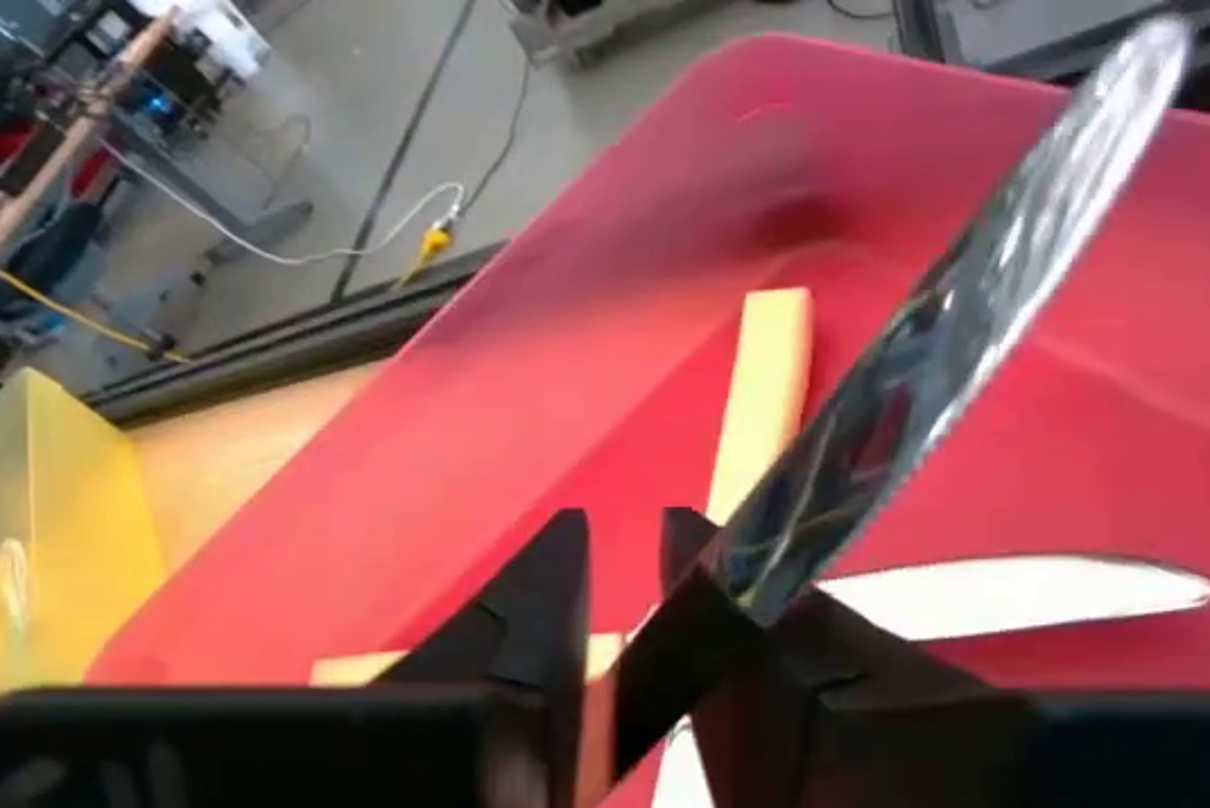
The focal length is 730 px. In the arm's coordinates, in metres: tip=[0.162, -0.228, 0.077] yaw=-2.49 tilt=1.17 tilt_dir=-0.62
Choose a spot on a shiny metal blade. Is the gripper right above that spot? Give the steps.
Shiny metal blade: at (912, 385)
Spot straight below the gripper: (810, 698)
Error right in the image: about 0.045 m
Error up in the image: about -0.020 m, after correcting for the viewing angle (in raw pixels, the point is above the landing spot)
Image right, in the arm's axes = (cos(yaw), sin(yaw)) = (cos(-2.49), sin(-2.49)) = (-0.795, -0.606)
Image up, in the arm's axes = (-sin(yaw), cos(yaw)) = (0.606, -0.795)
Move = error right * image right + error up * image up = 0.045 * (-0.795, -0.606) + (-0.020) * (0.606, -0.795) = (-0.048, -0.011) m
Goal = tip + move = (0.162, -0.228) + (-0.048, -0.011) = (0.114, -0.239) m
Length of the move = sqrt((-0.048)^2 + (-0.011)^2) = 0.049 m
Lined up (within 0.02 m)? 0.049 >= 0.02, so no
